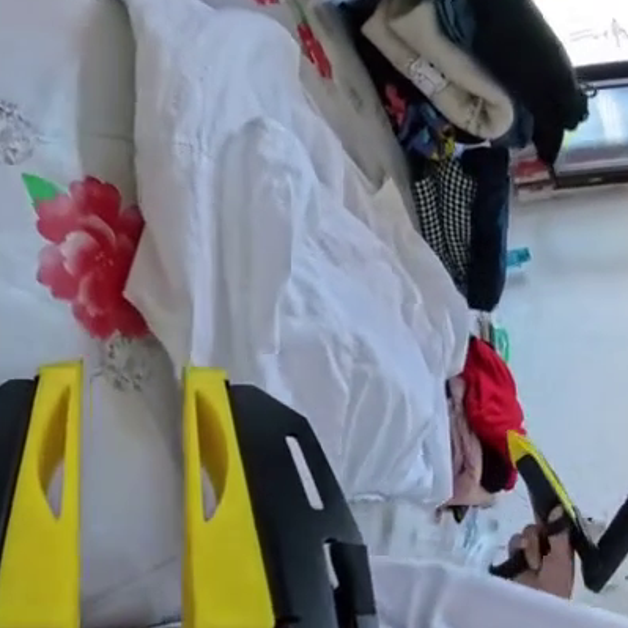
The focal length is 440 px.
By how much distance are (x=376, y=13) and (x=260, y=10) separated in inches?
14.74

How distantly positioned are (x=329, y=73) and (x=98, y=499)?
639 mm

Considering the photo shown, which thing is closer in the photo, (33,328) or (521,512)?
(33,328)

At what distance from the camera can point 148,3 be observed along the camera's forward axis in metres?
0.264

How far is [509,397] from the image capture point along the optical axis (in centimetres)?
114.5

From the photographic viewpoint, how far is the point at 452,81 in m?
0.774

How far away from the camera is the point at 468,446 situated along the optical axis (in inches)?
42.01

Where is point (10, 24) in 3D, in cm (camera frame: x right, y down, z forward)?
(-14.8, -17.0, 17.8)

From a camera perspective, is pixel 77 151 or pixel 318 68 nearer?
pixel 77 151

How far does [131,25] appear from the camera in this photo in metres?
0.265

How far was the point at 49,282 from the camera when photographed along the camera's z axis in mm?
186

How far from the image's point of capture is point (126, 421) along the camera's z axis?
215 mm

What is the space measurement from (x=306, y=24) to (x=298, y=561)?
693 millimetres

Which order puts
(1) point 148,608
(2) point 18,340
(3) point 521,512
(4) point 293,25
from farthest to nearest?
(3) point 521,512
(4) point 293,25
(1) point 148,608
(2) point 18,340

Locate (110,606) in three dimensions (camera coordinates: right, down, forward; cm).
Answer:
(-9.9, 15.9, 18.8)

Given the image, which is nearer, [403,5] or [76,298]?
[76,298]

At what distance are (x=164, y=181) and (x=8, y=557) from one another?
0.725 feet

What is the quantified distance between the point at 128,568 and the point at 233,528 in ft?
0.599

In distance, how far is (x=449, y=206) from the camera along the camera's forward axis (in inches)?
38.05

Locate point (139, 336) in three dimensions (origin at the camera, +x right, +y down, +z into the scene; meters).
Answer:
(-0.097, 0.011, 0.235)

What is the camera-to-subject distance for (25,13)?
0.188 meters

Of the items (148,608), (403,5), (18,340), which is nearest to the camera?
(18,340)

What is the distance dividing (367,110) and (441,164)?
254 mm
